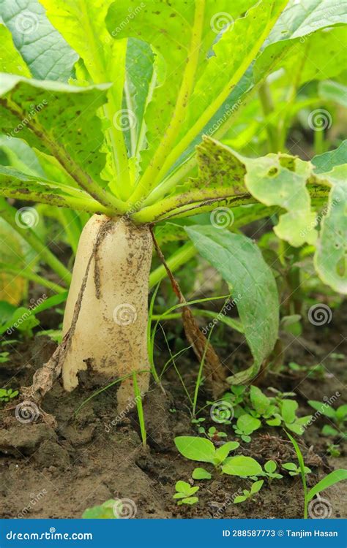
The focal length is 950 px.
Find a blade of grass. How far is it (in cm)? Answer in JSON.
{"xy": [301, 473], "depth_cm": 70.8}
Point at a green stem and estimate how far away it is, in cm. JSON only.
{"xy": [191, 202], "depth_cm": 71.2}
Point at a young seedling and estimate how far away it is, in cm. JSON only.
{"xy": [203, 449], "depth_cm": 70.9}
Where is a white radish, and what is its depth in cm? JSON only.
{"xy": [109, 305], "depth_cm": 74.1}
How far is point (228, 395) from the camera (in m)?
0.81
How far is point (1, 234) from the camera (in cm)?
94.5
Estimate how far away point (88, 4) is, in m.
0.70
